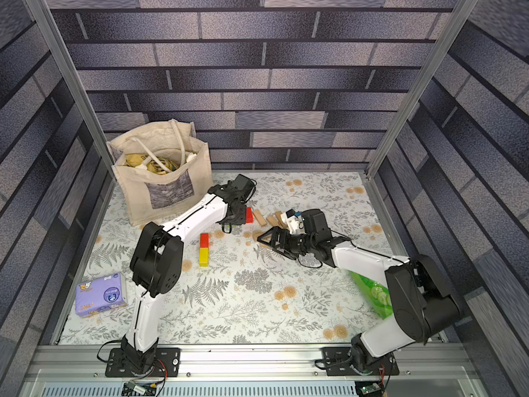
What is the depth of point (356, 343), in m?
0.682
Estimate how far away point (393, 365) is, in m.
0.748
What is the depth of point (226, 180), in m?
1.208
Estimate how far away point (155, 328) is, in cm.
64.8
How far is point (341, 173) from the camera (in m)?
1.235
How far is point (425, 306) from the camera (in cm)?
45.6
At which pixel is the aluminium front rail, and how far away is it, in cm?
(234, 361), 77.1 cm
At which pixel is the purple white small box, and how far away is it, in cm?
(108, 292), 82.6 cm
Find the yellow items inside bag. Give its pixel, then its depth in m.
(131, 160), 0.923 m
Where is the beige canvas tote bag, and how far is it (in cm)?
(160, 165), 91.0 cm
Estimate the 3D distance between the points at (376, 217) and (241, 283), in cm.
61.6
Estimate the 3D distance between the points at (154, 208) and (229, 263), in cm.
34.4
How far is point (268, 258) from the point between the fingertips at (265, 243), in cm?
9.3
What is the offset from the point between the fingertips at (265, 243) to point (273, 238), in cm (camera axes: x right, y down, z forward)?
1.3, -3.4, -9.6
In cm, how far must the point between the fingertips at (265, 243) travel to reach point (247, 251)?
11.2
